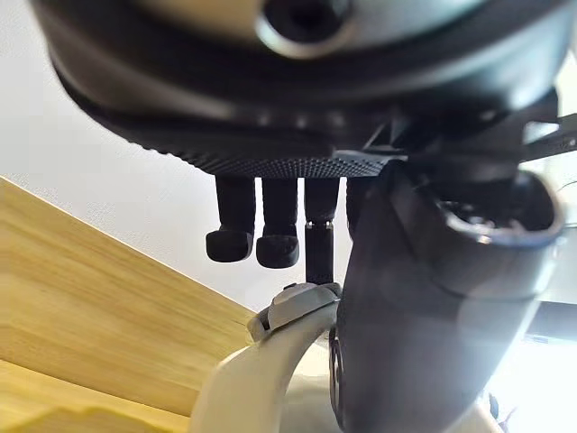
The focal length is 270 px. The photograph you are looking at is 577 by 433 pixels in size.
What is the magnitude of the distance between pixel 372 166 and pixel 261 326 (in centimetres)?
6.2

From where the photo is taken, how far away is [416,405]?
0.060 metres

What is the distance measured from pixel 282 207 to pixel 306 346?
0.062 metres

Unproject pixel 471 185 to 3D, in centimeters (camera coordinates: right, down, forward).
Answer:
(3.2, -0.8, 5.0)

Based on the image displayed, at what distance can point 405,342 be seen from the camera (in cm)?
5.4

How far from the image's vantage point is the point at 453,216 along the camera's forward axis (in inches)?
1.88

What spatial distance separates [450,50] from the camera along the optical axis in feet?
0.136

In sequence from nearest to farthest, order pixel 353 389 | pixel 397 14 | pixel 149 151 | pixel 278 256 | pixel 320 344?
1. pixel 397 14
2. pixel 353 389
3. pixel 320 344
4. pixel 278 256
5. pixel 149 151

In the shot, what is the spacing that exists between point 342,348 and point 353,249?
2.6 centimetres

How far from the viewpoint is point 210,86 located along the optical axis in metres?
0.046

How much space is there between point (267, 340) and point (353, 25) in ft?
0.269

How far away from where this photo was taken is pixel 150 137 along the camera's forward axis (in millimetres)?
58

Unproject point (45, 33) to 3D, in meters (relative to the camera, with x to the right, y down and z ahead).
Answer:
(-0.041, -0.032, 0.042)

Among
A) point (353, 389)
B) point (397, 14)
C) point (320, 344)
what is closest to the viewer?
point (397, 14)

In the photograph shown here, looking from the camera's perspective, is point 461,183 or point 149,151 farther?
point 149,151

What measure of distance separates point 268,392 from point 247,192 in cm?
7.6

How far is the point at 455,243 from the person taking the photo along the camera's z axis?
0.046 meters

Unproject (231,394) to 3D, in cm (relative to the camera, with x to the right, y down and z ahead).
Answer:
(-1.8, 4.4, 7.2)

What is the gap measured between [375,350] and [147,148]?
0.069m

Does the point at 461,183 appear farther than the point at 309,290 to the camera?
No

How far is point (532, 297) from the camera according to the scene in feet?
0.149

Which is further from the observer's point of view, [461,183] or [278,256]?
[278,256]

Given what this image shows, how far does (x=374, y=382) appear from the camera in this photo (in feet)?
0.202
